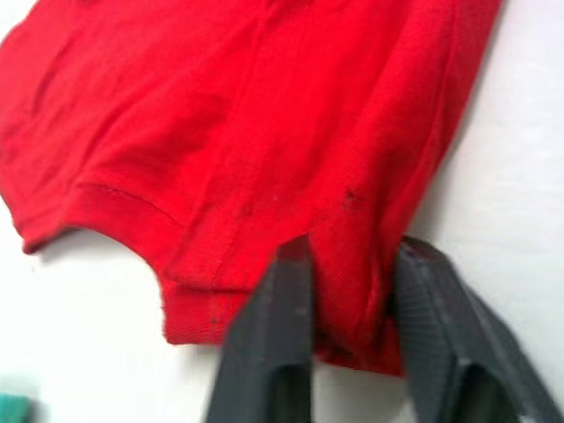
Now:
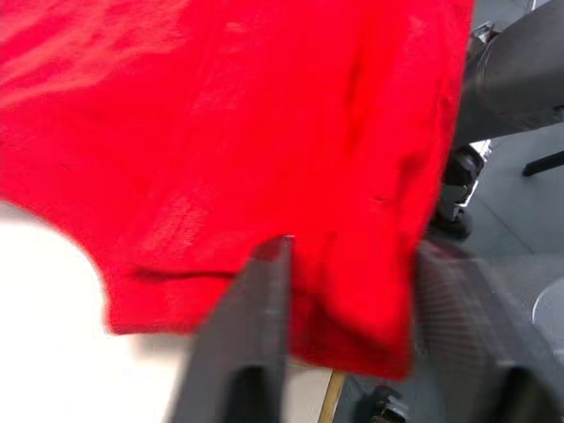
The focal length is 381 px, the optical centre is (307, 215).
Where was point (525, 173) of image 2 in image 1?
out of view
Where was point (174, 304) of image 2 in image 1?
moved
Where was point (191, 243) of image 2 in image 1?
moved
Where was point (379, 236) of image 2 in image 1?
moved
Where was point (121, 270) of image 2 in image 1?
moved
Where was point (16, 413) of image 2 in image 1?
out of view
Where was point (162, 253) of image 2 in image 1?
moved
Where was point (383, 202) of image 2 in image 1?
moved
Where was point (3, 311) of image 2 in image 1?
out of view
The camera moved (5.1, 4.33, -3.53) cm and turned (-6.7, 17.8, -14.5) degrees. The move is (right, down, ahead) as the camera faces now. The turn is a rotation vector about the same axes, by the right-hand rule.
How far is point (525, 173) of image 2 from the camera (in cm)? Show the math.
Match in image 1: out of view, so can't triangulate
Depth ≈ 90.1 cm
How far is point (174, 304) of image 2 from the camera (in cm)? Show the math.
Match in image 1: it moved, so can't triangulate
Depth ≈ 9.8 cm
